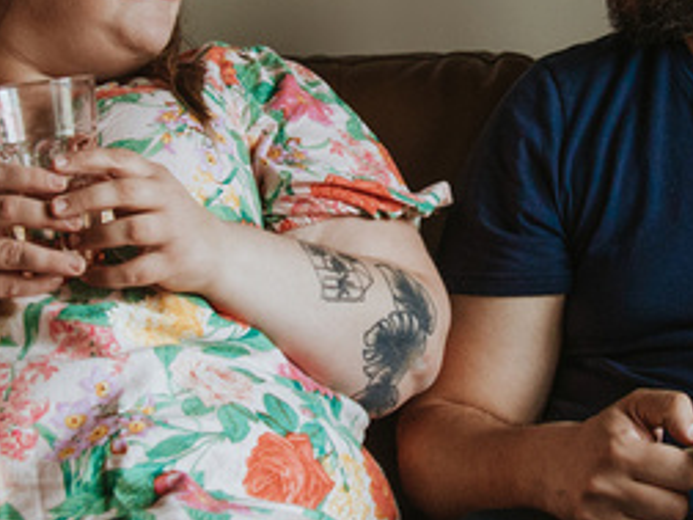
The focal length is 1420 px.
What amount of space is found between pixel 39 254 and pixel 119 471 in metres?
0.21

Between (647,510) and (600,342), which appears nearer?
(647,510)

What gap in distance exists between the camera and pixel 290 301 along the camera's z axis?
1403mm

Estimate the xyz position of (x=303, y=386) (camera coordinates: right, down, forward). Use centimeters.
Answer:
(-4, 13, 144)

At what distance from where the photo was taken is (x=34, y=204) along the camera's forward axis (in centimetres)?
124

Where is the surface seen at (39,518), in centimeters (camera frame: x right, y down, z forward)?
(-26, 22, 122)

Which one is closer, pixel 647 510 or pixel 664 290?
pixel 647 510

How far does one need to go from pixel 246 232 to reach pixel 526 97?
1.49 feet

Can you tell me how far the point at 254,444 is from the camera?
1.30m

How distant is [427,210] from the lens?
1.62 metres

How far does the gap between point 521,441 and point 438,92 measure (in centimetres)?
64

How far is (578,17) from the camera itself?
2256 millimetres

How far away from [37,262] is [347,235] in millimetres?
395

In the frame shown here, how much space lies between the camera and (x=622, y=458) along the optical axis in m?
1.30

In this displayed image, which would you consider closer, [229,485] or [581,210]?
[229,485]

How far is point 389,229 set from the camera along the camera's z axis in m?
1.58

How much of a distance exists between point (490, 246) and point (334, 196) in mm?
186

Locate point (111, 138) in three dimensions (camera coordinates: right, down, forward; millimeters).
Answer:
(-254, -131, 1522)

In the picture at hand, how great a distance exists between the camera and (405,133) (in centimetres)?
190

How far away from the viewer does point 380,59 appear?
6.59 ft

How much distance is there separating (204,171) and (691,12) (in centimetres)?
59
